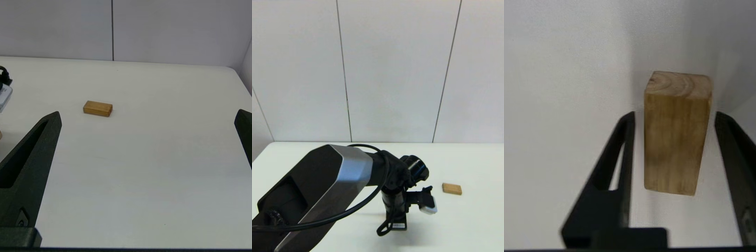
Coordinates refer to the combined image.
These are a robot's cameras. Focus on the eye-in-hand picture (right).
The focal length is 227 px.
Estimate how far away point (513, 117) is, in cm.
14.8
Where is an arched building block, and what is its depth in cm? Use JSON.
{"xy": [675, 140], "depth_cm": 11.4}
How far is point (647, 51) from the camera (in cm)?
11.1
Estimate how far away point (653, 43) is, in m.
0.11
